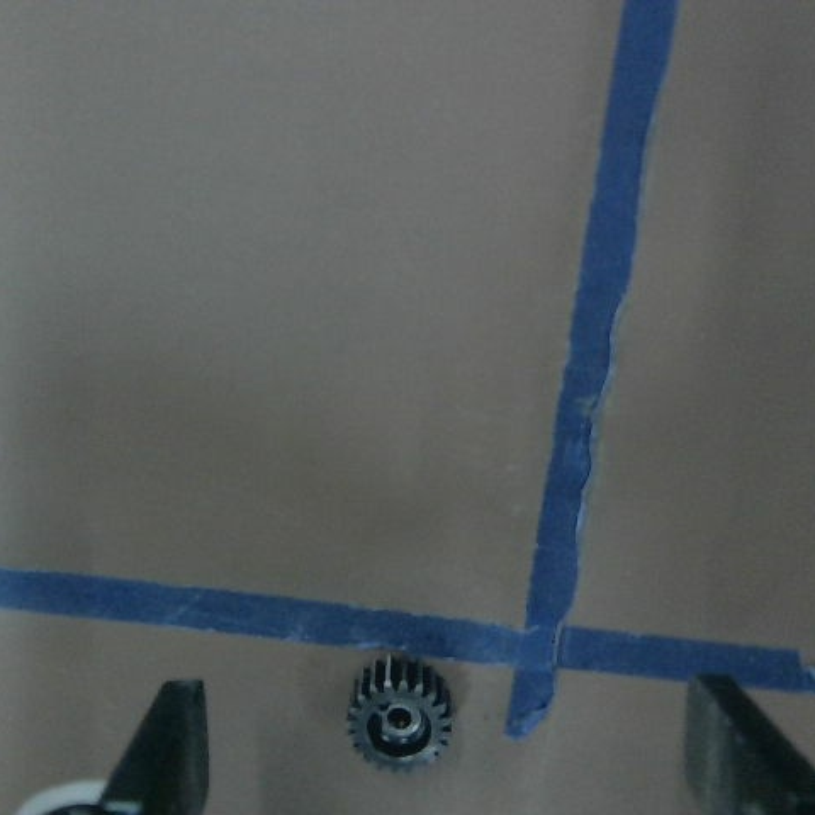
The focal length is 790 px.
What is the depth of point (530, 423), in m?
0.160
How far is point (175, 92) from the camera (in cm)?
15.0
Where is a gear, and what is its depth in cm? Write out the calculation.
Location: (399, 708)
Edge pixels: (399, 657), (399, 768)
Size in the image = 768 - 657 = 111 px
Physical size ≈ 2.3 cm
Distance from the camera = focal length × physical size / size in the image = 790 × 2.3 / 111 = 16.4 cm
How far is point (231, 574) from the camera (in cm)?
16.9
